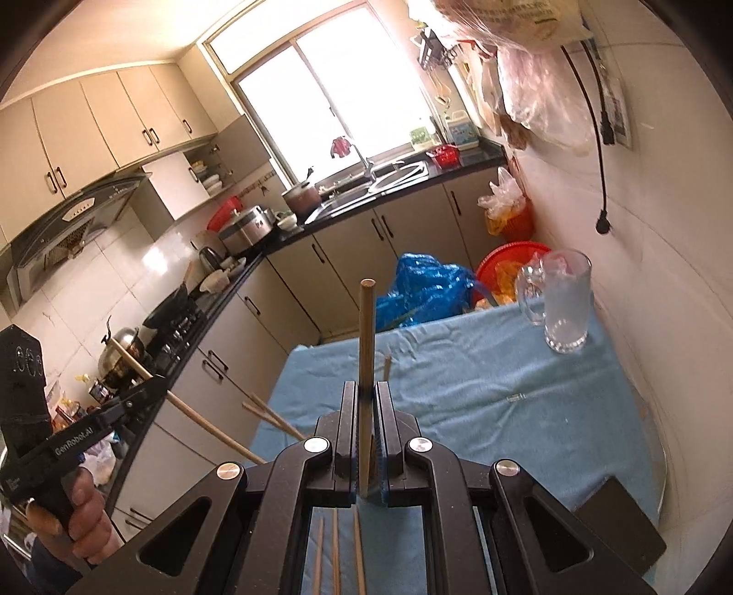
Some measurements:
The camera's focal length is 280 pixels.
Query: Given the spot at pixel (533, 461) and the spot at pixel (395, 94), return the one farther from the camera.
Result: the spot at pixel (395, 94)
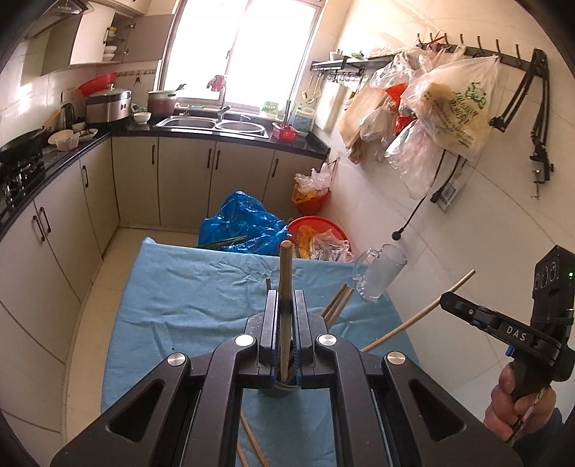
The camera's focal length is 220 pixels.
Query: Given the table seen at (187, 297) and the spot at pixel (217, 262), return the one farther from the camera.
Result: the spot at pixel (217, 262)
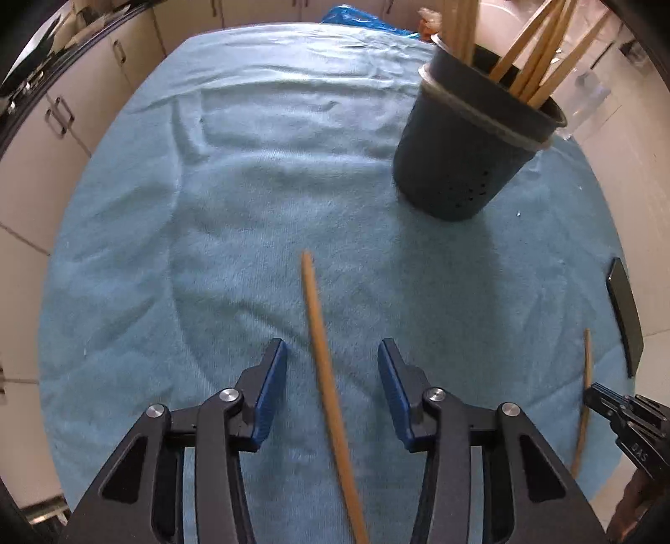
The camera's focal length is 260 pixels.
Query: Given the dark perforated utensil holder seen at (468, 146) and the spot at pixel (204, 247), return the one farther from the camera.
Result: the spot at pixel (204, 247)
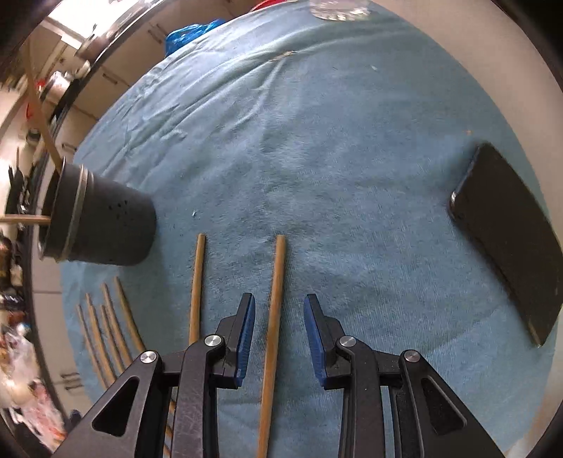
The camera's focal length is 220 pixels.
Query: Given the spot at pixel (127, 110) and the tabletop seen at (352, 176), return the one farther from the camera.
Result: the spot at pixel (127, 110)
